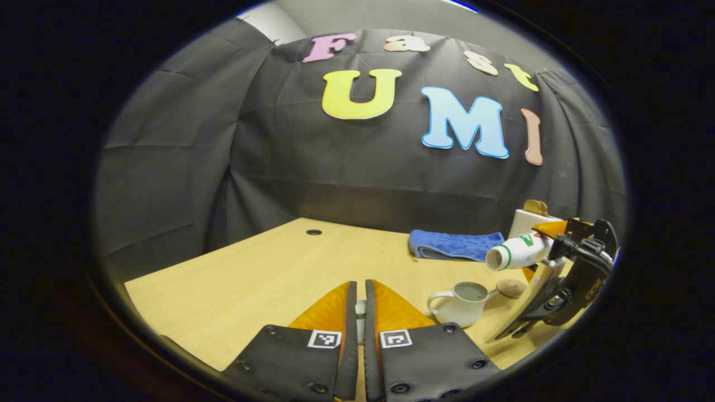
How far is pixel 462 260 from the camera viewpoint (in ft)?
1.59

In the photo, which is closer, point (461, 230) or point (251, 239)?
point (251, 239)

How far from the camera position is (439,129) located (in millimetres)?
662

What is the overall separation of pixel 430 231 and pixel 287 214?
69.9 centimetres

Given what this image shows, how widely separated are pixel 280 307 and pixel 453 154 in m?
0.81

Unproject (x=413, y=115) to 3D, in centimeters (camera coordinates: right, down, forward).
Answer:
(22.2, -44.5, 67.7)

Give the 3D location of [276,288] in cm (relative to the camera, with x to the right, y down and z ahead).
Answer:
(-16.6, 18.4, 28.9)

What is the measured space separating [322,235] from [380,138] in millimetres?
507

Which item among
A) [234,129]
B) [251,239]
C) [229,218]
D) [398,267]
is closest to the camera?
[398,267]

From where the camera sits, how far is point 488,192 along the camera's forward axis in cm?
65.9

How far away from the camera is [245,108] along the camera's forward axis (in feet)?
2.37

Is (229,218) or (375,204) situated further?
(229,218)

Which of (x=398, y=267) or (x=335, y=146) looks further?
(x=335, y=146)

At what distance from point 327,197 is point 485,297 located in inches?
28.96

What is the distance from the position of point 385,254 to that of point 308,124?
0.70 metres

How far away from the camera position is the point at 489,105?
0.57 m

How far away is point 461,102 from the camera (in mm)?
611

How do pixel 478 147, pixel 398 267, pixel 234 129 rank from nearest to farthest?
1. pixel 398 267
2. pixel 478 147
3. pixel 234 129

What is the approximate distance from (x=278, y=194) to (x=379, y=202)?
498 mm

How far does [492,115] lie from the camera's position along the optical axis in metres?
0.57

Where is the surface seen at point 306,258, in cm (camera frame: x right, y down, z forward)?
(-14.6, 16.2, 44.7)

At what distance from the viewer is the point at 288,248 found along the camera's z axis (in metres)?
0.49

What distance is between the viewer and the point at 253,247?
1.511 ft
